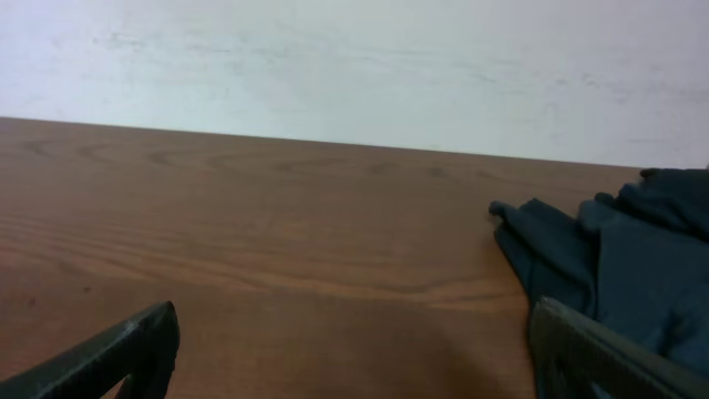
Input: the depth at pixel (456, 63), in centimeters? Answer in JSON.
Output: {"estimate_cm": 54.0}
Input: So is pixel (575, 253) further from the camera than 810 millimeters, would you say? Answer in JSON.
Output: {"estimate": false}
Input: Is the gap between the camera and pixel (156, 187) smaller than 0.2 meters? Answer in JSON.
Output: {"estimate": false}
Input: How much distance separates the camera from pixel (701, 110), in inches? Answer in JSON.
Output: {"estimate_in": 21.6}
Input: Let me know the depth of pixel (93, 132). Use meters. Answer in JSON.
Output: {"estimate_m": 0.598}
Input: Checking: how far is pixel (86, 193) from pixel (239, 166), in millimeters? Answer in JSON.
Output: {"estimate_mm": 189}
